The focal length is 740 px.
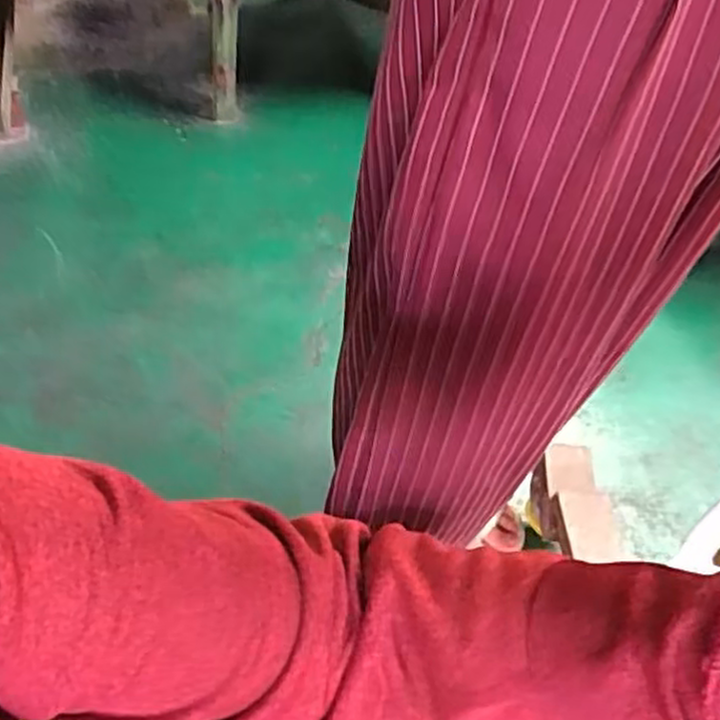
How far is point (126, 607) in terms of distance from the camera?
0.217m

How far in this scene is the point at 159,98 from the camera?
1.540 m

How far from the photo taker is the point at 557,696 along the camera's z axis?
9.44 inches

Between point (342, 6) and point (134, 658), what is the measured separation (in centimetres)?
211.0

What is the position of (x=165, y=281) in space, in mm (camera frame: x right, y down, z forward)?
(-327, -130, 1209)

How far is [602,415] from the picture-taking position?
1.139m

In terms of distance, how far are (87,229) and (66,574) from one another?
115.1cm

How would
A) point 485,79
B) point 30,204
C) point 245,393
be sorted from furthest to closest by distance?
point 30,204 → point 245,393 → point 485,79

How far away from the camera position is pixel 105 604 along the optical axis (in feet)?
0.689

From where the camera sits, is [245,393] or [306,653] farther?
[245,393]

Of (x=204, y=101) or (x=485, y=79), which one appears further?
(x=204, y=101)

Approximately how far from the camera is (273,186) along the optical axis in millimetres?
1414

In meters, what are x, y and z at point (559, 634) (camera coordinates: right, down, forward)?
(0.062, 0.087, 0.242)

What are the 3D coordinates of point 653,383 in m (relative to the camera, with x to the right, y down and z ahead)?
(0.470, 0.039, 1.254)

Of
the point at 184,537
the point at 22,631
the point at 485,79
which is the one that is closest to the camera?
the point at 22,631

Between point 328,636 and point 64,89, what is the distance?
5.089 ft

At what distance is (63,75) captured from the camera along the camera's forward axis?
1554mm

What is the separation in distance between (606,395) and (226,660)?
39.77 inches

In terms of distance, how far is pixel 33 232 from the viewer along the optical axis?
4.076ft

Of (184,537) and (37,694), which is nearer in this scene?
(37,694)

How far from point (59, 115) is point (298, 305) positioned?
705mm

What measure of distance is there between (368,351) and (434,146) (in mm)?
170

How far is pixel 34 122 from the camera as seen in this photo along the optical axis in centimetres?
144.4
